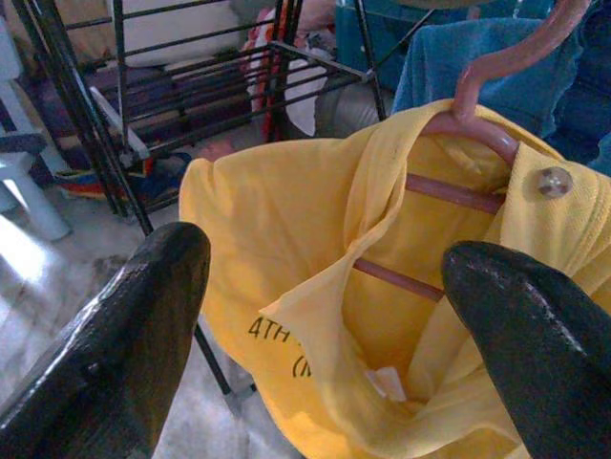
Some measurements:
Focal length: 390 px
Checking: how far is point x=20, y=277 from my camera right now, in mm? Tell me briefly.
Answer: In this image, the depth of point x=20, y=277 is roughly 1036 millimetres.
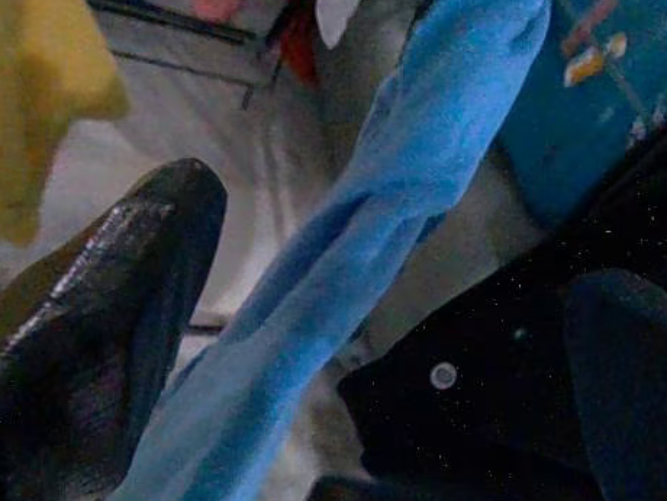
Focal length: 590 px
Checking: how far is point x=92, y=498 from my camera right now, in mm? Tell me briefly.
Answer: In this image, the depth of point x=92, y=498 is roughly 68 millimetres.
